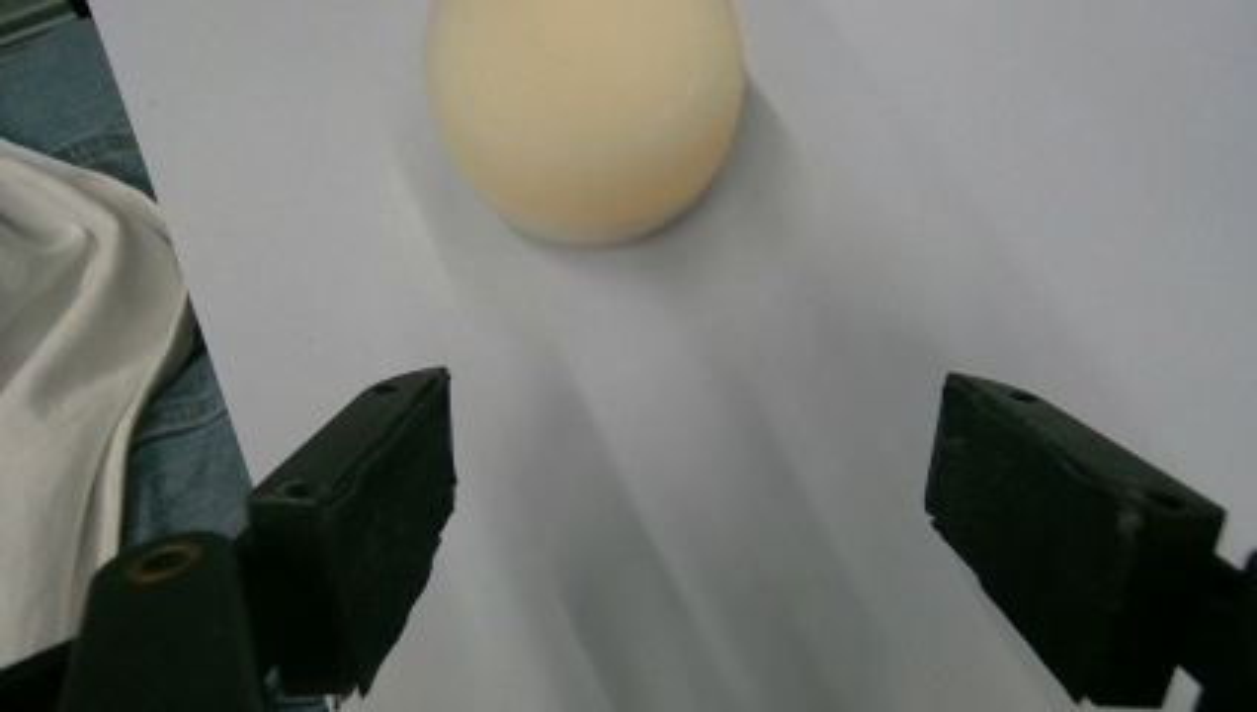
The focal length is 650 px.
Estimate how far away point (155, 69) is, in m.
0.166
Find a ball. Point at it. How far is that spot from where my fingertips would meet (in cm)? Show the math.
Where the fingertips would meet: pixel (678, 393), depth ≈ 11.2 cm
Ball: pixel (585, 102), depth ≈ 11.8 cm
Ahead = object depth - fingertip depth = 11.8 - 11.2 = 0.6 cm
Right of the fingertips ≈ -1.7 cm
Down from the fingertips ≈ -5.3 cm
Distance = sqrt(ahead^2 + right^2 + down^2) = sqrt(0.6^2 + (-1.7)^2 + (-5.3)^2) = 5.6 cm
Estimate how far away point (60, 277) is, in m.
0.239
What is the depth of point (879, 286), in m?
0.141
